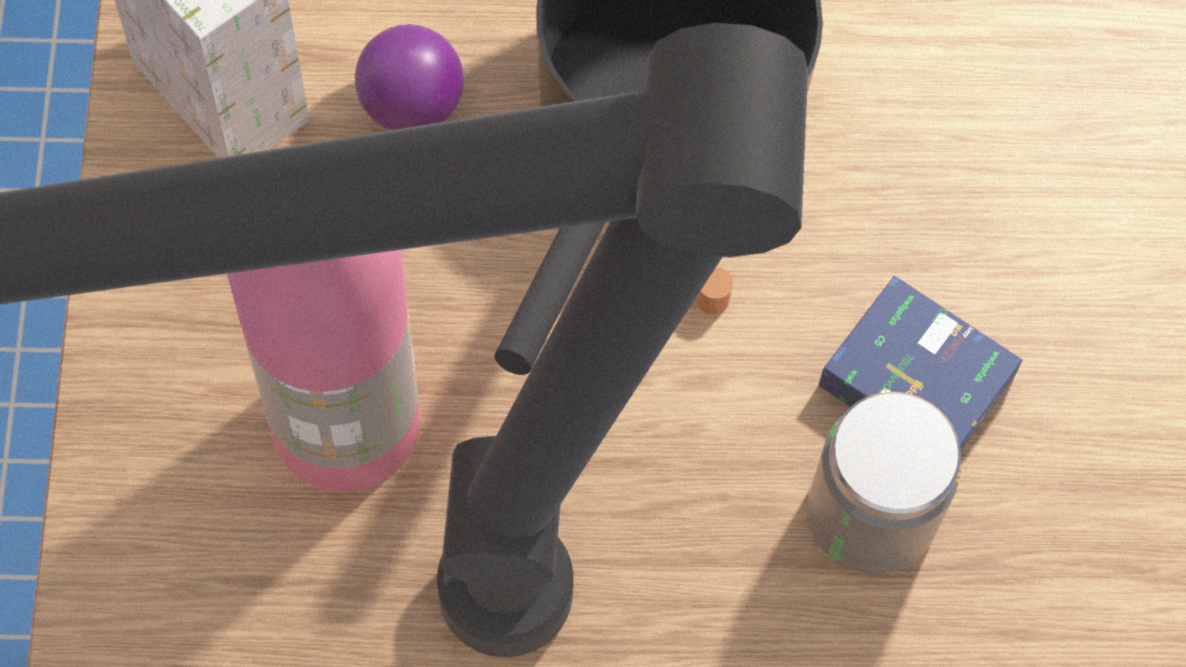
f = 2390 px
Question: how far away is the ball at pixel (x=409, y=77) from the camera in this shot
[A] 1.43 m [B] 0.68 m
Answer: A

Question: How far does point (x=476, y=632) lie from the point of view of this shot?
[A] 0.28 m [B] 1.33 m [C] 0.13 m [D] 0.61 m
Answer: B

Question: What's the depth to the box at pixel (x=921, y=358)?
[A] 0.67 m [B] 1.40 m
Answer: B

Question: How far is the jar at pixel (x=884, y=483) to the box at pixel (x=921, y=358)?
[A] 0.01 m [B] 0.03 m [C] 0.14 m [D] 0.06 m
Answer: C

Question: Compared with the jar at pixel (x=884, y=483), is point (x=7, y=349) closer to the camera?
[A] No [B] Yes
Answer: A

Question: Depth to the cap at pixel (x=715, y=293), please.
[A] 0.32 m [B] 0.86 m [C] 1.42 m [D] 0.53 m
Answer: C

